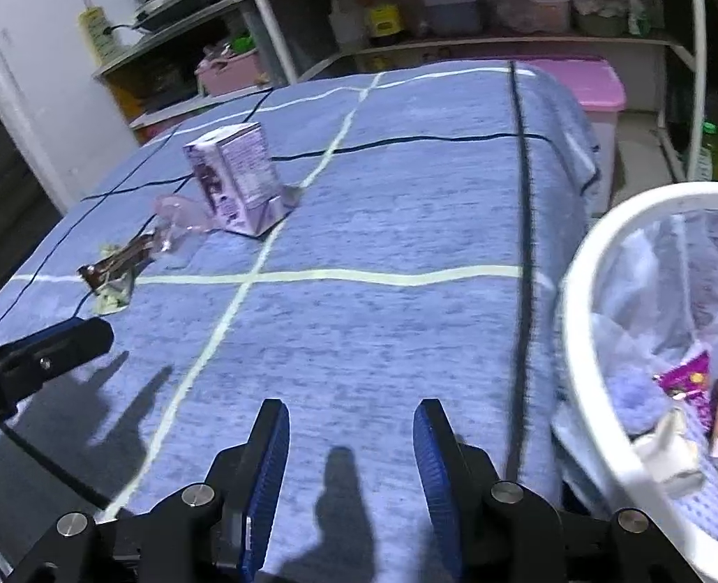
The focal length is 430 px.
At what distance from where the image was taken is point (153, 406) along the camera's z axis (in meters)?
0.202

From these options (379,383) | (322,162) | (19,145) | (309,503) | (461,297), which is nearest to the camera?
(309,503)

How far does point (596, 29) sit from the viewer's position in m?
0.838

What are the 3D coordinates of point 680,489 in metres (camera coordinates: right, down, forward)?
(0.148, 0.088, 0.139)

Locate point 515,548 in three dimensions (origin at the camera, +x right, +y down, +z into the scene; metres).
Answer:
(0.026, 0.042, 0.058)

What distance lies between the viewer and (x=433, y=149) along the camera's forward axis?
0.307 meters

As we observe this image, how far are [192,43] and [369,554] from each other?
1473 millimetres

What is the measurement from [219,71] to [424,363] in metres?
1.152

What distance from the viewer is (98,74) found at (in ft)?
3.764

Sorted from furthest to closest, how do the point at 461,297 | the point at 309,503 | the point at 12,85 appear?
the point at 12,85
the point at 461,297
the point at 309,503

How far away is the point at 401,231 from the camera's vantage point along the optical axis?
0.804ft

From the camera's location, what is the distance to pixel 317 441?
0.534 ft

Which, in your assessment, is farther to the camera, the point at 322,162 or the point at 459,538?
the point at 322,162

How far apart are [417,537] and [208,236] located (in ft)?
0.859

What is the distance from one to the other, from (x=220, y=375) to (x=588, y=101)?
0.862 m

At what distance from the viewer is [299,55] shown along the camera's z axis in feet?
3.462

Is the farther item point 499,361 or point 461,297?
point 461,297

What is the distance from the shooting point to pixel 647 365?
0.839ft

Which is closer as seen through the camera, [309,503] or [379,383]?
[309,503]

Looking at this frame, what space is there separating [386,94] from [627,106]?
3.834ft

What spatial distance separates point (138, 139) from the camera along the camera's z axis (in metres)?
1.379

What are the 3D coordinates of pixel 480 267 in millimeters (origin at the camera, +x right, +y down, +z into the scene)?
(59, -12, 204)

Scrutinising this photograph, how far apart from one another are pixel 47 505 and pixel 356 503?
174mm
